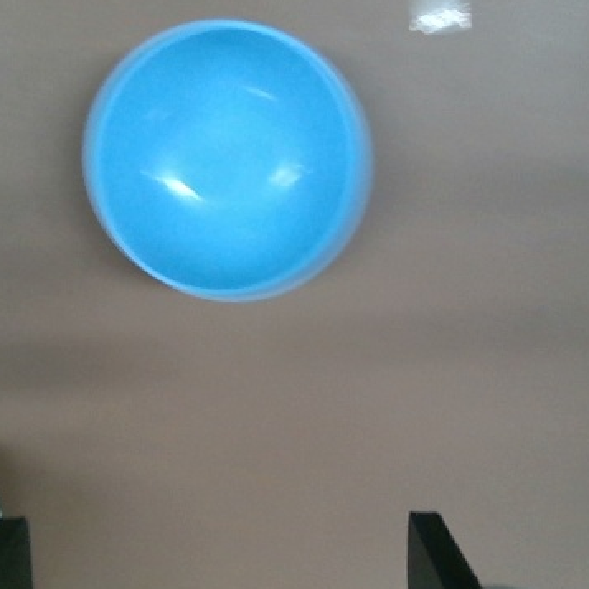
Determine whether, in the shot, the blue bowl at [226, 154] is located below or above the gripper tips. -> Above
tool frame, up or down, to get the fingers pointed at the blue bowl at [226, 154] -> Up
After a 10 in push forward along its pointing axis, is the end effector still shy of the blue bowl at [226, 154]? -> Nope
